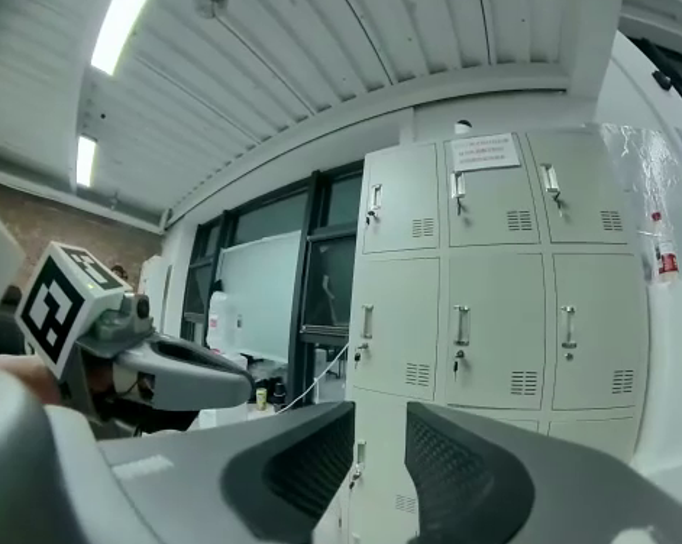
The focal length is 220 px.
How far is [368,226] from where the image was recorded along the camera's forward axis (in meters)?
0.765

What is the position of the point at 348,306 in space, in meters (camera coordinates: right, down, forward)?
(0.054, 0.268, 1.715)

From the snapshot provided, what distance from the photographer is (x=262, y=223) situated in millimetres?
2690

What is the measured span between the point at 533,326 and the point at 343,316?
1.418 metres

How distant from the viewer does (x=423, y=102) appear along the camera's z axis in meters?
1.276

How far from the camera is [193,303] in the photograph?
3.196 m

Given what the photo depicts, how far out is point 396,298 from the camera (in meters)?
0.641

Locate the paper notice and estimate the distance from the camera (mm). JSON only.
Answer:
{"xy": [482, 151], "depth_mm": 589}

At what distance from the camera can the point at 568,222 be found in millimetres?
403

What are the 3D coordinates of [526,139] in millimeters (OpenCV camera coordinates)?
(582, -464, 512)

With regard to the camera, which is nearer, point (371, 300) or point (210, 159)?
point (371, 300)

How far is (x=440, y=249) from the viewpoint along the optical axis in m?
0.599

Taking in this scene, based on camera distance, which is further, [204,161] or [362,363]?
[204,161]

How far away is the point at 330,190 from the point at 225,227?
1.797 meters

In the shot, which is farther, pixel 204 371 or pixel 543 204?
pixel 543 204

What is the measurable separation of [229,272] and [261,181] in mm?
1197

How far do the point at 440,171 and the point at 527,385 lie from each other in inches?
27.61

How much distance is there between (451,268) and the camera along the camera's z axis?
56.8 centimetres
